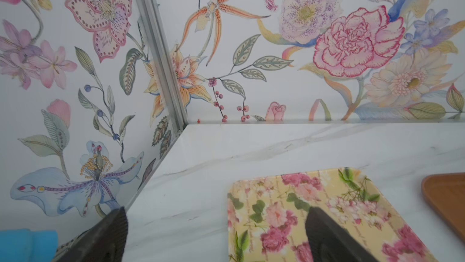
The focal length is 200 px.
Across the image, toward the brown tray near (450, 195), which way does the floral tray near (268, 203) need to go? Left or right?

right

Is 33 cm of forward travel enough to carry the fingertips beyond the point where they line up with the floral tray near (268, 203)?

yes

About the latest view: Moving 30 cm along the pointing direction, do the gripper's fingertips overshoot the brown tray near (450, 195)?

yes

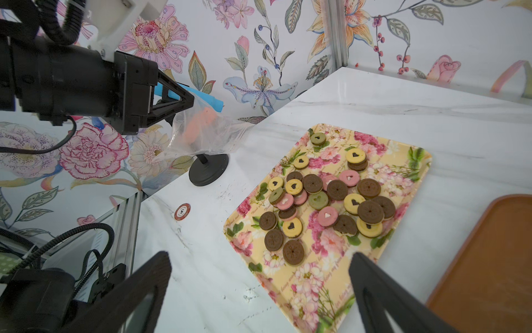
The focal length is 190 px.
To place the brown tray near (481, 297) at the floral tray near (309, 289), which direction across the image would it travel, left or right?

left

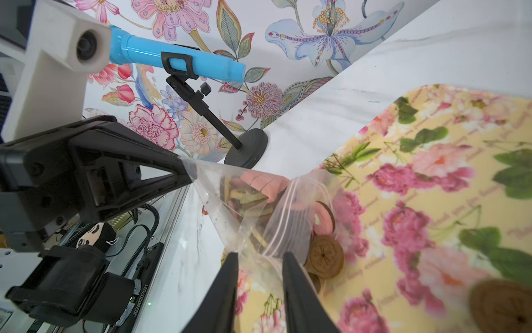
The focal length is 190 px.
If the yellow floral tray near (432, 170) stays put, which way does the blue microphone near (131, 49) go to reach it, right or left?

right

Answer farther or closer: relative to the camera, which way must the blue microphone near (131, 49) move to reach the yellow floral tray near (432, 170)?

closer

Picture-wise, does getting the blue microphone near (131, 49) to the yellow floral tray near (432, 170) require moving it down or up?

down

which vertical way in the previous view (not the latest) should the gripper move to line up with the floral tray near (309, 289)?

down

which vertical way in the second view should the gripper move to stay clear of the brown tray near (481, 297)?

up

